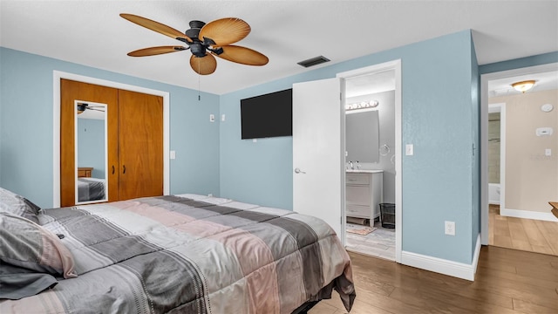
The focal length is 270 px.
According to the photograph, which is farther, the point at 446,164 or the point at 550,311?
the point at 446,164

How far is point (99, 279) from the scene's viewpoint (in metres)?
0.94

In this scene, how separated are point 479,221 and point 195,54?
12.9ft

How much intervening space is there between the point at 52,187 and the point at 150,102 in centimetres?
164

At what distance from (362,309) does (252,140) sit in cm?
295

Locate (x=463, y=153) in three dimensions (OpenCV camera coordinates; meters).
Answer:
(1.72, -0.04, 2.53)

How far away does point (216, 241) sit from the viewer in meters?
1.32

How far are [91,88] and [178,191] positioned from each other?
1.84 meters

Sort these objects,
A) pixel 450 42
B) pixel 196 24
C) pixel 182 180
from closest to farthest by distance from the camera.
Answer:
1. pixel 196 24
2. pixel 450 42
3. pixel 182 180

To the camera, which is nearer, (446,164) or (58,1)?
(58,1)

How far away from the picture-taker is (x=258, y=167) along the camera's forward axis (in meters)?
4.32

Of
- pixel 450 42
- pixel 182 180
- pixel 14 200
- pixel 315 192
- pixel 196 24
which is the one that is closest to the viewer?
pixel 14 200

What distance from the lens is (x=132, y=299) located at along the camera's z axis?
895 mm

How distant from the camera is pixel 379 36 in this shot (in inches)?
103

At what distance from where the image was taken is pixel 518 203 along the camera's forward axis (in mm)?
4957

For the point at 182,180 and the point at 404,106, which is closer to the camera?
the point at 404,106

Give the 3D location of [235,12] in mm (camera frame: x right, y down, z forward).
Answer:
(-344, -1150, 2166)

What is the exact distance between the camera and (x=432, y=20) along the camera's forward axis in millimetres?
2314

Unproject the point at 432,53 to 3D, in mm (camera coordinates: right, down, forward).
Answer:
(1522, -1022, 2688)

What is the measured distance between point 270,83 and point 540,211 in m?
5.17

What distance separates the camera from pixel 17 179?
2916mm

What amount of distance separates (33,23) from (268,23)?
2005 mm

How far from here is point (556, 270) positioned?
268 cm
